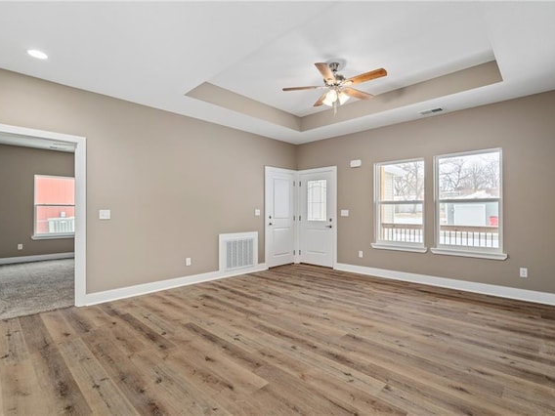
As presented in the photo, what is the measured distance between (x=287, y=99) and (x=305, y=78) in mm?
773

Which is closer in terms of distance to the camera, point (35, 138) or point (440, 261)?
point (35, 138)

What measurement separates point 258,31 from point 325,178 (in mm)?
3965

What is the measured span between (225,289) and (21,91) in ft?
11.6

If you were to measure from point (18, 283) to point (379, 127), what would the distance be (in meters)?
6.82

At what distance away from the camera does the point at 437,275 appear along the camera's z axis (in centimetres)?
465

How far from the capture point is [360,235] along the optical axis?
568 cm

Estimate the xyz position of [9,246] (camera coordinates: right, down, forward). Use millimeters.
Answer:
(-6310, 910, 7330)

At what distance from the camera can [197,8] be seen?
237 cm

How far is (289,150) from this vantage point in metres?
6.74

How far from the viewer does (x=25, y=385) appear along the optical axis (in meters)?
2.19

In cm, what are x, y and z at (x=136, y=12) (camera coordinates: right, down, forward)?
(-113, -158, 245)

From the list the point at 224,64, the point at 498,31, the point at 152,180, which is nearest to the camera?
the point at 498,31

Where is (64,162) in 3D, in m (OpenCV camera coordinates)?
(-5.51, -1.18, 8.02)

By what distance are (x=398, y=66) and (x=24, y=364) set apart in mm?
4857

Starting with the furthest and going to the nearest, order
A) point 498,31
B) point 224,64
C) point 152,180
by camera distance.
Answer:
point 152,180, point 224,64, point 498,31

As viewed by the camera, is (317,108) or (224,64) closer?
(224,64)

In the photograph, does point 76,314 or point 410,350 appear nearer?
point 410,350

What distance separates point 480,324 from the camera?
3068 mm

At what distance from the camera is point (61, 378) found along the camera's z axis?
227 centimetres

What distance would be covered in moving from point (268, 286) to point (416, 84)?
377cm

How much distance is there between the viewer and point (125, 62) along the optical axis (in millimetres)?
3272

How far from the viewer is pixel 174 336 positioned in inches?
116
